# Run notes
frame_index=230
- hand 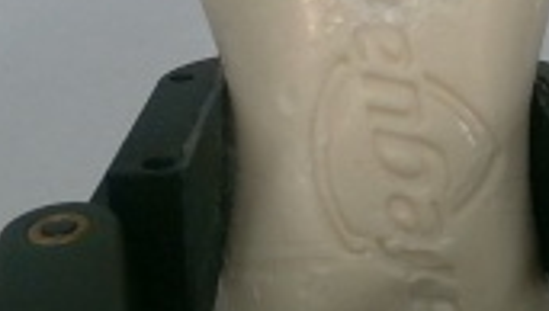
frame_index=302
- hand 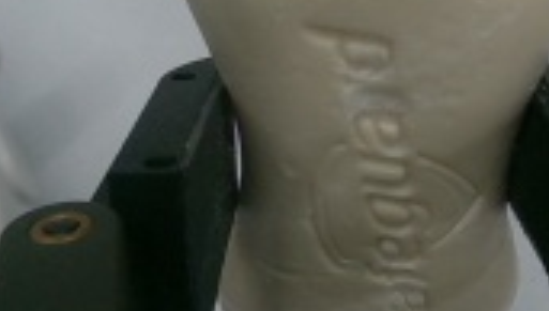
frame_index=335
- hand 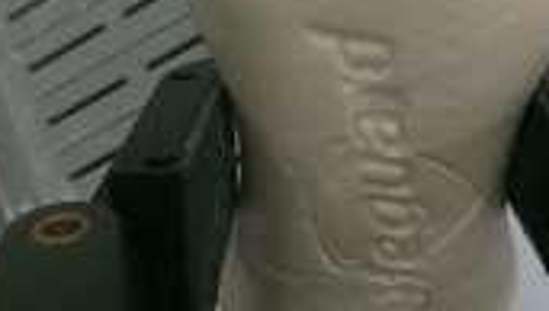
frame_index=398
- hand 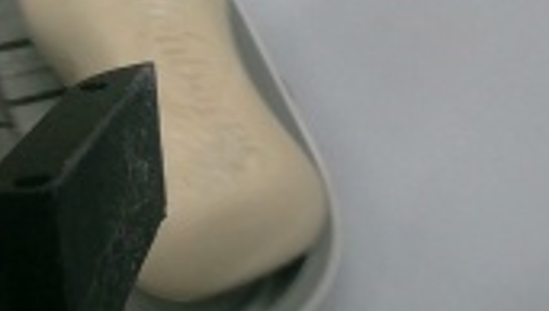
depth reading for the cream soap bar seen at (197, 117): 7 inches
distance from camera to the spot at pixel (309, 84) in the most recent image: 9 inches
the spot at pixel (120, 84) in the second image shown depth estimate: 9 inches
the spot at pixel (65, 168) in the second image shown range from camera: 8 inches
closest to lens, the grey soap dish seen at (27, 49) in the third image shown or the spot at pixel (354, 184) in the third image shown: the spot at pixel (354, 184) in the third image shown
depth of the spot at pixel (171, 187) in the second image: 3 inches
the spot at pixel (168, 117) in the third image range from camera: 4 inches
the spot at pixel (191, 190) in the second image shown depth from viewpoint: 3 inches
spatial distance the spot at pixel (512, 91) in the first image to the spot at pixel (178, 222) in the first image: 2 inches
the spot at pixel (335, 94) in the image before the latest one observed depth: 4 inches
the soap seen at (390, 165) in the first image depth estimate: 3 inches
